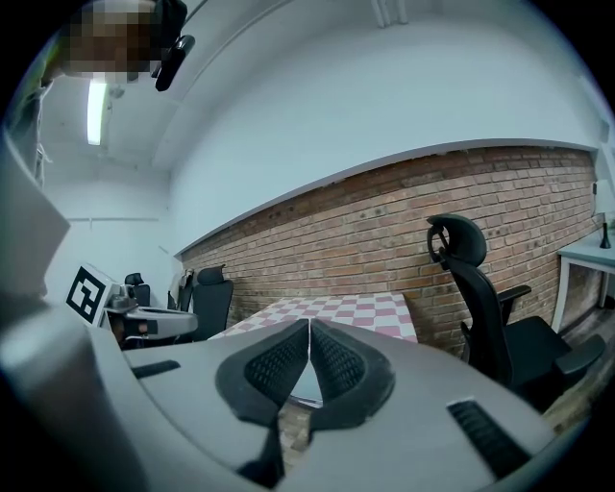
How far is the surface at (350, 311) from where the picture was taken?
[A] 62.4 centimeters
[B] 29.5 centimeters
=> A
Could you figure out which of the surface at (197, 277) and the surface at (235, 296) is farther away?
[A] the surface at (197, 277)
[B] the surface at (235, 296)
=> B
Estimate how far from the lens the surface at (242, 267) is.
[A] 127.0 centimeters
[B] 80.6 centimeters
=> A
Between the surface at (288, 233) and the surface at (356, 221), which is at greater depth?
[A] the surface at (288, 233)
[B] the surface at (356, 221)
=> A
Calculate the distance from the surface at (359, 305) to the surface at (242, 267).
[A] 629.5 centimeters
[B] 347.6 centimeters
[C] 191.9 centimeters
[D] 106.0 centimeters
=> D
